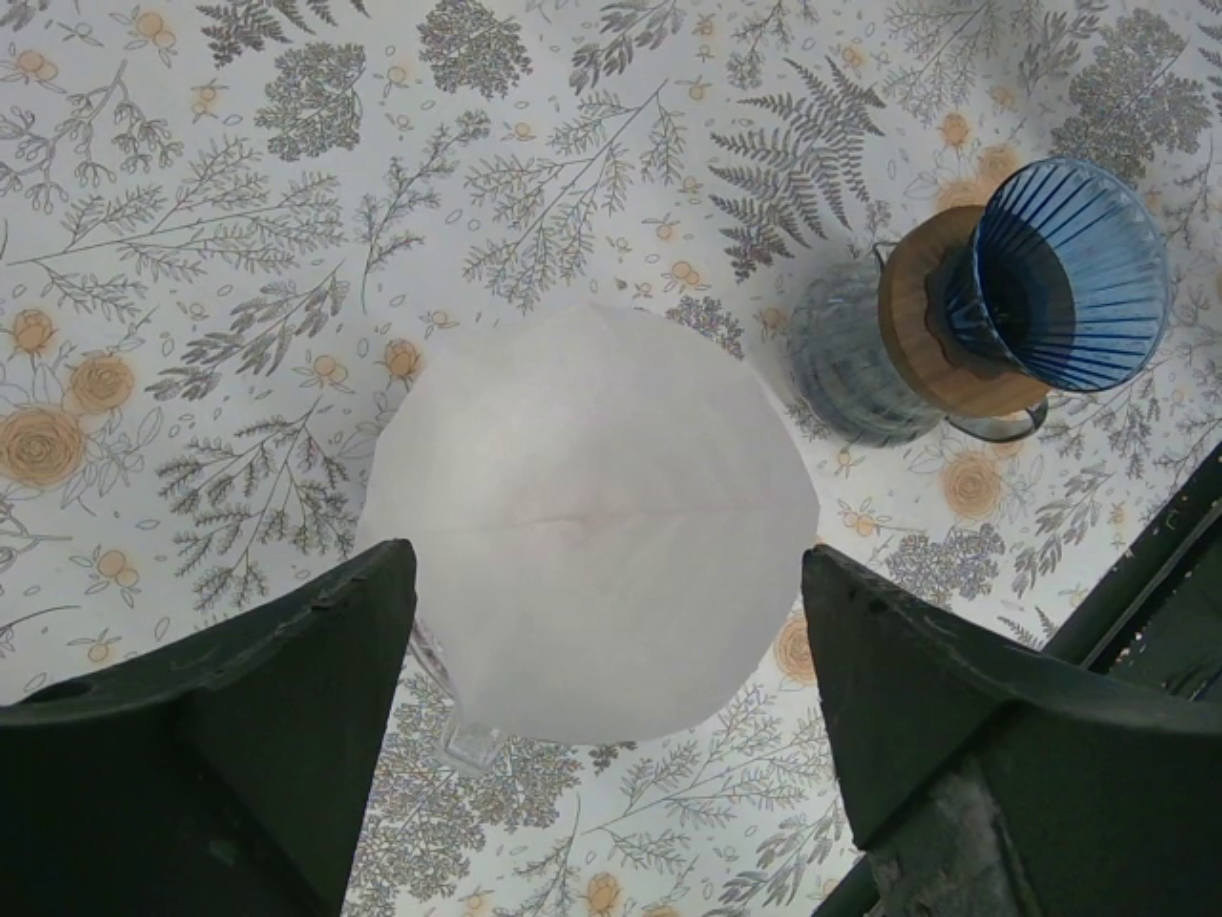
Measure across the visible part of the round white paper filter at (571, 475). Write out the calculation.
Real size ~ 10.5 cm
Opposite edges: (517, 324), (664, 734)
Apparent size = sqrt((664 - 517)**2 + (734 - 324)**2) = 436 px
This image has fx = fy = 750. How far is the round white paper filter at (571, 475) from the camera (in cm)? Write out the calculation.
Depth = focal length * real size / apparent size = 750 * 10.5 / 436 = 18.1 cm
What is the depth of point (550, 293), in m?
0.41
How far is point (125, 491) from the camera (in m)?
0.36
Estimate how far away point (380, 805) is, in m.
0.38
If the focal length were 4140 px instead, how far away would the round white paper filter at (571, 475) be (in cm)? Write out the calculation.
Depth = focal length * real size / apparent size = 4140 * 10.5 / 436 = 99.7 cm
